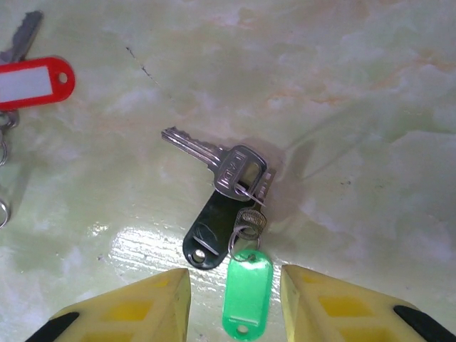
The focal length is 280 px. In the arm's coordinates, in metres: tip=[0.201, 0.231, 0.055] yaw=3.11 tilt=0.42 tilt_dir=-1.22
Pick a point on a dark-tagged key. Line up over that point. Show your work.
Dark-tagged key: at (204, 246)
Spot straight below the gripper: (248, 243)
Error right in the image ≈ -0.022 m
Error up in the image ≈ -0.002 m
Image right, in the arm's axes = (cos(yaw), sin(yaw)) = (cos(3.11), sin(3.11)) = (-1.000, 0.032)
Image up, in the arm's axes = (-sin(yaw), cos(yaw)) = (-0.032, -1.000)
Move = error right × image right + error up × image up = -0.022 × (-1.000, 0.032) + (-0.002) × (-0.032, -1.000) = (0.022, 0.001) m
New position = tip + move = (0.201, 0.231) + (0.022, 0.001) = (0.223, 0.232) m
Length of the move = √(0.022² + 0.001²) = 0.022 m
Lined up to begin with (within 0.02 m)? 0.022 ≥ 0.02, so no
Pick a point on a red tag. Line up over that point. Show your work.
Red tag: at (43, 81)
Spot straight below the gripper: (248, 243)
Error right in the image ≈ -0.104 m
Error up in the image ≈ 0.083 m
Image right, in the arm's axes = (cos(yaw), sin(yaw)) = (cos(3.11), sin(3.11)) = (-1.000, 0.032)
Image up, in the arm's axes = (-sin(yaw), cos(yaw)) = (-0.032, -1.000)
Move = error right × image right + error up × image up = -0.104 × (-1.000, 0.032) + 0.083 × (-0.032, -1.000) = (0.101, -0.086) m
New position = tip + move = (0.201, 0.231) + (0.101, -0.086) = (0.302, 0.145) m
Length of the move = √(0.101² + (-0.086)²) = 0.133 m
Lined up to begin with (within 0.02 m)? 0.133 ≥ 0.02, so no
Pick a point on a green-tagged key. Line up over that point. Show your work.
Green-tagged key: at (249, 278)
Spot straight below the gripper: (248, 243)
Error right in the image ≈ 0.000 m
Error up in the image ≈ -0.018 m
Image right, in the arm's axes = (cos(yaw), sin(yaw)) = (cos(3.11), sin(3.11)) = (-1.000, 0.032)
Image up, in the arm's axes = (-sin(yaw), cos(yaw)) = (-0.032, -1.000)
Move = error right × image right + error up × image up = 0.000 × (-1.000, 0.032) + (-0.018) × (-0.032, -1.000) = (0.001, 0.018) m
New position = tip + move = (0.201, 0.231) + (0.001, 0.018) = (0.202, 0.249) m
Length of the move = √(0.001² + 0.018²) = 0.018 m
Lined up to begin with (within 0.02 m)? 0.018 < 0.02, so yes
